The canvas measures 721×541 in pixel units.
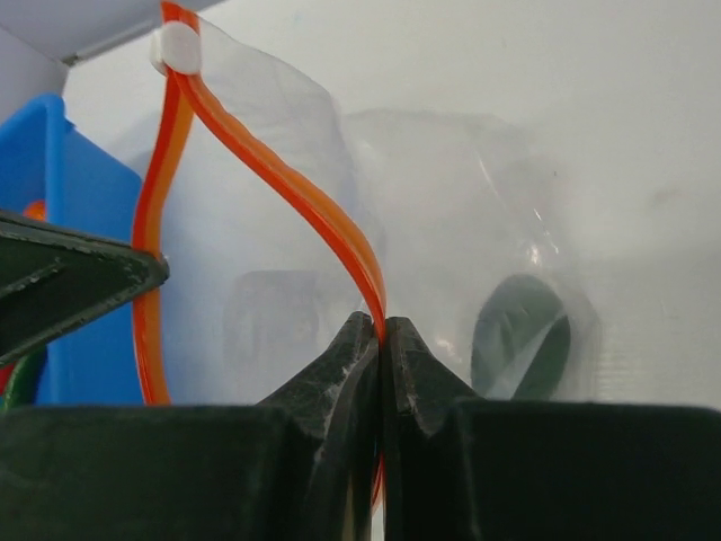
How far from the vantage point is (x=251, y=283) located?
0.465 m

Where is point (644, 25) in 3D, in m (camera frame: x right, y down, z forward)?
(0.211, -0.182, 0.344)

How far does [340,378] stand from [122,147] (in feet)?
2.107

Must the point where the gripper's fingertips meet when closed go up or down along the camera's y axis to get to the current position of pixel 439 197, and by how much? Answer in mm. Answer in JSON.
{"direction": "up", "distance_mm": 76}

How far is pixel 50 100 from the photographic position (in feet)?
1.592

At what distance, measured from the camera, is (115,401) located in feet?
1.318

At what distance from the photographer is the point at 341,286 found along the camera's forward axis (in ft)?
1.336

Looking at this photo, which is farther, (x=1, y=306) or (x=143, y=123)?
(x=143, y=123)

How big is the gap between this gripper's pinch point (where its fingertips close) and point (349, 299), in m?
0.253

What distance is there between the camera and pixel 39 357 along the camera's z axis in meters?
0.570

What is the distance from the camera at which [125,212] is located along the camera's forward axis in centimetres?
52.5

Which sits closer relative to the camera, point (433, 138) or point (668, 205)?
point (668, 205)

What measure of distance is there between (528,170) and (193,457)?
36.4 cm

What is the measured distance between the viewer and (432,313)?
0.364 meters

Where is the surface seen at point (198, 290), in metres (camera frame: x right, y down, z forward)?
(-0.161, 0.020, 0.496)

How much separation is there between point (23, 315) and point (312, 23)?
442mm

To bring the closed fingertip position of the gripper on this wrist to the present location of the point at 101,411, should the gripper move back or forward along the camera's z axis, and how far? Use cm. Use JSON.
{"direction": "back", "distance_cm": 11.5}

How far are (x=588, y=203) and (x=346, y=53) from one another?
0.289 meters

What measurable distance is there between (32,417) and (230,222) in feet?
1.574

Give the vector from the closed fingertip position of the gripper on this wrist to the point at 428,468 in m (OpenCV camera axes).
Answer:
(0.000, 0.002, -0.102)

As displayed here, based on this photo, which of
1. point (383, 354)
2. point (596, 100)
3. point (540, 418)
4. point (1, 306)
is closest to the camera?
point (540, 418)

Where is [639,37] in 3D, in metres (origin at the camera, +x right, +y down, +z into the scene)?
(0.206, -0.172, 0.343)

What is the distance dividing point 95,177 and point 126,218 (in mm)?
50

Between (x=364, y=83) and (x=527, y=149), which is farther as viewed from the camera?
(x=364, y=83)

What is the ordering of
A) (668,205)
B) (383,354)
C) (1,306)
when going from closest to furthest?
(383,354) → (1,306) → (668,205)

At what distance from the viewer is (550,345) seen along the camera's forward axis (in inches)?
12.49

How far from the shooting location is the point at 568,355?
31.0cm
